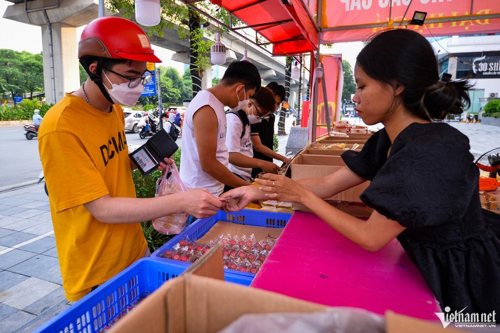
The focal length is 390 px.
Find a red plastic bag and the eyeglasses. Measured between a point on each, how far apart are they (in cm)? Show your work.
Red plastic bag: at (167, 189), depth ~ 132.0 cm
Eyeglasses: at (135, 79), depth ~ 123.6 cm
Offset across the image ~ 36.6 cm
Depth offset = 132.0 - 123.6 = 8.4 cm
Total distance = sqrt(offset across the image**2 + depth offset**2) = sqrt(36.6**2 + 8.4**2) = 37.6 cm
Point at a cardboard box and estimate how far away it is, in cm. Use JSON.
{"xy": [342, 207], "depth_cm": 151.2}
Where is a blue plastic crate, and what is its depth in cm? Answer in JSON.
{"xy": [113, 297], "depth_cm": 99.8}
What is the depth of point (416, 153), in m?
0.89
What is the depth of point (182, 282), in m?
0.57
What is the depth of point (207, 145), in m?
1.74
